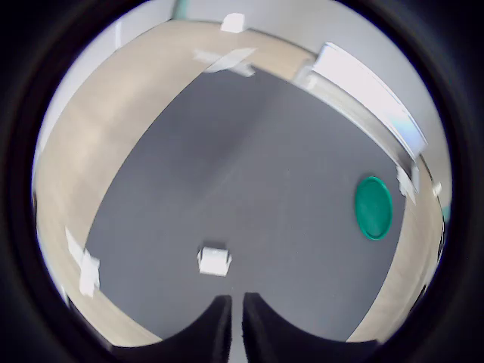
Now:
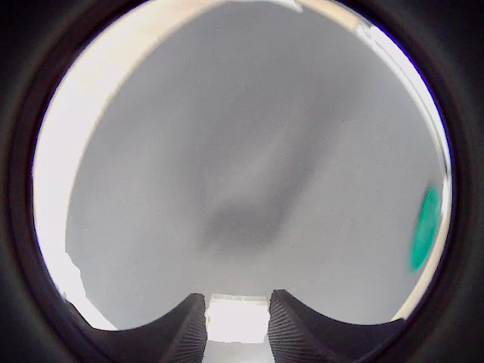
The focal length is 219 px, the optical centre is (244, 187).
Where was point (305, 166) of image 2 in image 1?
[252, 173]
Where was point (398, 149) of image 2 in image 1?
[320, 155]
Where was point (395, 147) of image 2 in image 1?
[317, 154]
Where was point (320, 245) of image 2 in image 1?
[269, 216]
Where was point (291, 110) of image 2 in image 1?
[242, 145]
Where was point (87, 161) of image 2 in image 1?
[118, 178]
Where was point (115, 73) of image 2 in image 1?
[133, 120]
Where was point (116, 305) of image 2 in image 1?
[133, 288]
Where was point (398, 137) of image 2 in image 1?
[321, 147]
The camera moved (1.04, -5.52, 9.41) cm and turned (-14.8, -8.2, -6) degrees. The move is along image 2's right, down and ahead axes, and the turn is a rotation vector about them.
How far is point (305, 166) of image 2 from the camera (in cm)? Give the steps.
Same point in image 1: (252, 173)
Lens distortion: small
Without the rotation = (252, 173) rotated by (14.8, 8.2, 6) degrees = (290, 116)
Shift in y = 116 - 166 = -50 px
Pixels from centre = 116 - 187 = -71 px
Depth = (focal length * move down - pixels from centre * move ahead) / shift = (219 * (-5.52) - (-71) * 9.41) / (-50) = (-1208.88 - (-668.11)) / (-50) = -540.77 / (-50) = 10.8 cm
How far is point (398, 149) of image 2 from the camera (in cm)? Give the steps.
Same point in image 1: (320, 155)
Lens distortion: too large to triangulate
Depth: about 11.2 cm
